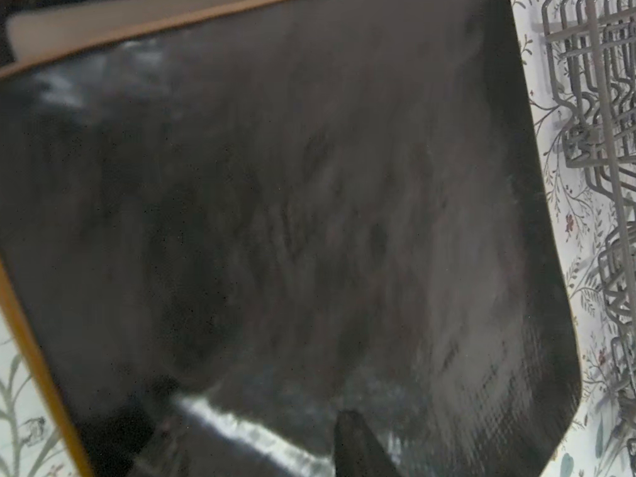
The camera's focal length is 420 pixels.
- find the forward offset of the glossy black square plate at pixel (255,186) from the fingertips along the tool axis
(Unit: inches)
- About 1.4 in, forward only.
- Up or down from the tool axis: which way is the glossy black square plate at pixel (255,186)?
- Shift up.
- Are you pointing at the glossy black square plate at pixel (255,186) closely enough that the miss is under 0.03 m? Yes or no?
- No
